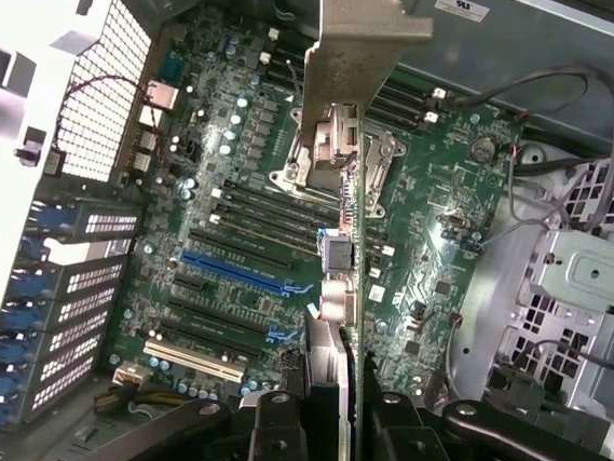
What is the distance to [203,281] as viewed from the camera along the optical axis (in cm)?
36.1

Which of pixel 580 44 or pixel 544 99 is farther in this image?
pixel 544 99

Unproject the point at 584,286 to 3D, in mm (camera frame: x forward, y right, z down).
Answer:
(293, 193, 39)

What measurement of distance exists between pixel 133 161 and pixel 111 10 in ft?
0.395

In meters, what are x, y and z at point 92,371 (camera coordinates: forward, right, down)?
(0.353, -0.182, 0.120)

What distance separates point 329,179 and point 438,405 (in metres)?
0.220

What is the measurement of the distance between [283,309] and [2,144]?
0.936 ft

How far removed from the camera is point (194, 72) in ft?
1.177

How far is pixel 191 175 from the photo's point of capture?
1.180 feet

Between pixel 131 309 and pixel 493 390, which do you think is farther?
pixel 131 309

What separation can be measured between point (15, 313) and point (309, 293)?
211 mm

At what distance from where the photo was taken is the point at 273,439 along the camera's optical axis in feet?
0.282

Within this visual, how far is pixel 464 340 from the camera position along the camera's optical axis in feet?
1.262

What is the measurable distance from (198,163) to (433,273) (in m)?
0.222

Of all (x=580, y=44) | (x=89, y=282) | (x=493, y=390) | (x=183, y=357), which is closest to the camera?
(x=580, y=44)

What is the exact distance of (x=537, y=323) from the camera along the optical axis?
1.185ft

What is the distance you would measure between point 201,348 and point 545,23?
33.4cm

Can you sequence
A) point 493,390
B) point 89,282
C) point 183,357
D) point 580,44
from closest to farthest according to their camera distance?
point 580,44 < point 89,282 < point 493,390 < point 183,357

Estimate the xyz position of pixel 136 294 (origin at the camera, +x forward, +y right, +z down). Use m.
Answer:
(0.361, -0.146, 0.055)

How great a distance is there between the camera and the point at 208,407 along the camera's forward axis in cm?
10.1

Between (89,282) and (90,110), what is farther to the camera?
(89,282)

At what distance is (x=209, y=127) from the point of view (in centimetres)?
35.9

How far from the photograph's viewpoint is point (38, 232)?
243mm
